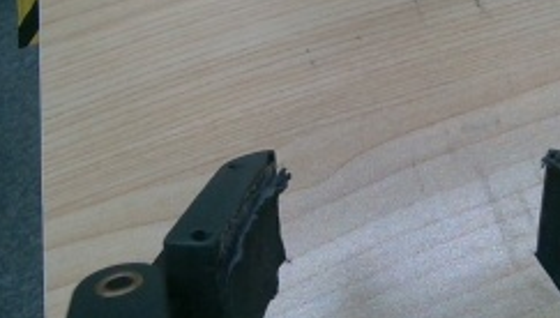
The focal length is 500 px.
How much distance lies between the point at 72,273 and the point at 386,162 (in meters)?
0.110

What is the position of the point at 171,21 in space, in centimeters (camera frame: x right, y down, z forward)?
(-4.2, -5.5, 20.8)

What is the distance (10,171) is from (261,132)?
3.187 ft

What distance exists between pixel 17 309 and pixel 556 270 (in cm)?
97.3

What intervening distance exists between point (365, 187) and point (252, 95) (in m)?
0.055

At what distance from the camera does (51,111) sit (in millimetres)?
208

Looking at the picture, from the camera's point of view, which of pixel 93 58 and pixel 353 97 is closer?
pixel 353 97

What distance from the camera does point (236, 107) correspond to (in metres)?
0.184

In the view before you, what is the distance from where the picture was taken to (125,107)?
0.199 meters

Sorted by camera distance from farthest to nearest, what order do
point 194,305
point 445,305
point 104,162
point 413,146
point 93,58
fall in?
point 93,58
point 104,162
point 413,146
point 445,305
point 194,305

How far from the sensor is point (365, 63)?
0.175 metres

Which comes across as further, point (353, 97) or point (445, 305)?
point (353, 97)

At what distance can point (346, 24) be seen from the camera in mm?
183

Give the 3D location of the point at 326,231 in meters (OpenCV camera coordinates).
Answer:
(0.015, 0.023, 0.157)

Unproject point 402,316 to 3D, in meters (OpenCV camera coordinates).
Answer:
(0.035, 0.046, 0.140)

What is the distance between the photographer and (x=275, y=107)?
17.9cm

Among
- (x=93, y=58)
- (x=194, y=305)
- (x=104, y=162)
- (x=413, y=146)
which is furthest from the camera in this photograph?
(x=93, y=58)

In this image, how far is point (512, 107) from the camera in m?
0.153

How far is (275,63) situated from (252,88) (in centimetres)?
1.3

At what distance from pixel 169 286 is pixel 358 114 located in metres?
0.110

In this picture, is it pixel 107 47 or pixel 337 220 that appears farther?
pixel 107 47

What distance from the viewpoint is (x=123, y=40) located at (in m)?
0.212

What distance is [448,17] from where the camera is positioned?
0.172m
